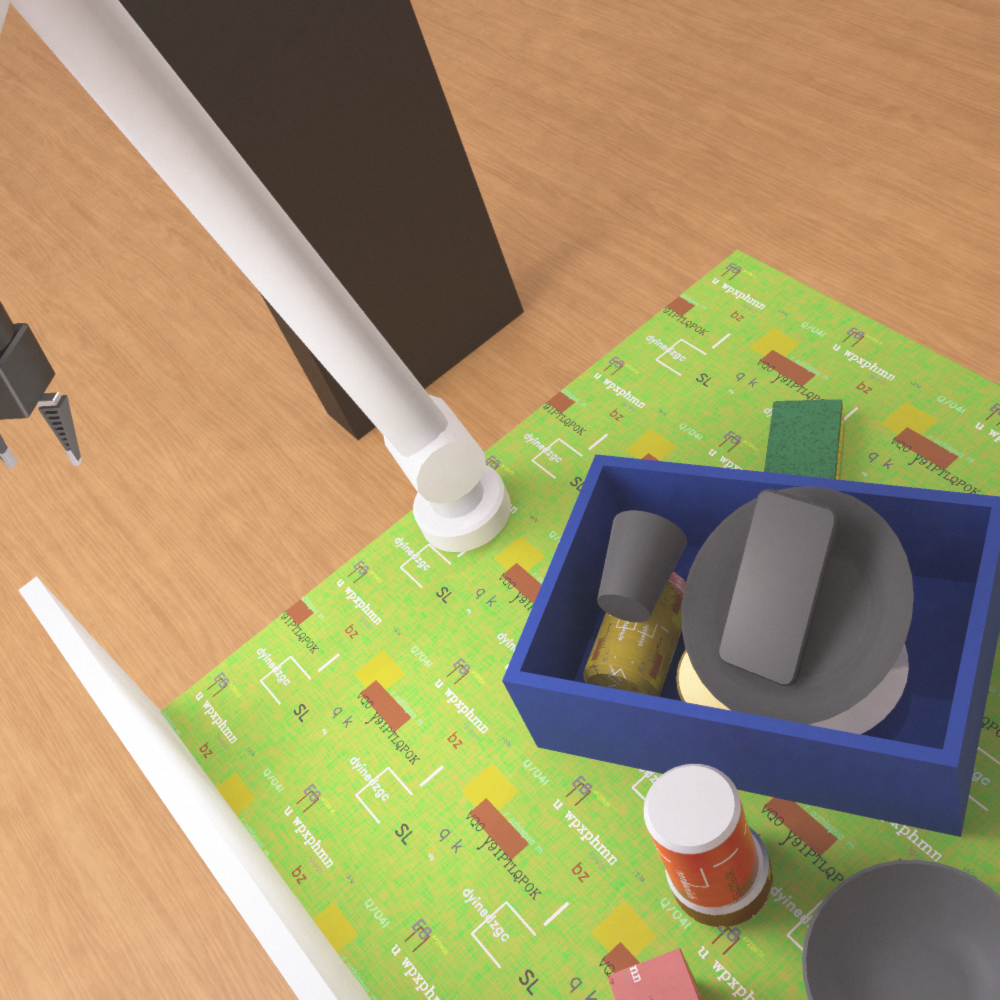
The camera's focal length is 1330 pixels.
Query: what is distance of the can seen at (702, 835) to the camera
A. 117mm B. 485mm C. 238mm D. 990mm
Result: D
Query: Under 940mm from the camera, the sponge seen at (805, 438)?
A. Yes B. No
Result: B
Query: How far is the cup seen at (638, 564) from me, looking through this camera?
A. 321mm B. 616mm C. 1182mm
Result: C
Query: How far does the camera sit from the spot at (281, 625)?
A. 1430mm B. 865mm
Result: A
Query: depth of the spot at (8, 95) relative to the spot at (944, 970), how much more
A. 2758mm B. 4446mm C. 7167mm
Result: A
